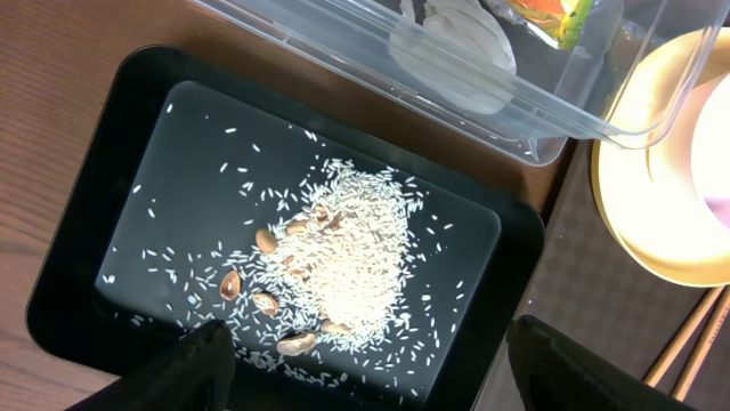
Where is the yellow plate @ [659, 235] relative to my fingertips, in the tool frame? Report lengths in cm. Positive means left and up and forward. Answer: (-22.8, -7.4, 17.7)
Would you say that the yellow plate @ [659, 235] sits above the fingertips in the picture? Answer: yes
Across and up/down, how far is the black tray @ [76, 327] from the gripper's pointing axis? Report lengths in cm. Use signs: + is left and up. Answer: (18.4, -9.9)
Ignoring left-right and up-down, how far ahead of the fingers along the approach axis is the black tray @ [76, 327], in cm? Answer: 10.4
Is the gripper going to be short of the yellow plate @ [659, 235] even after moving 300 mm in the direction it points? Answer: no
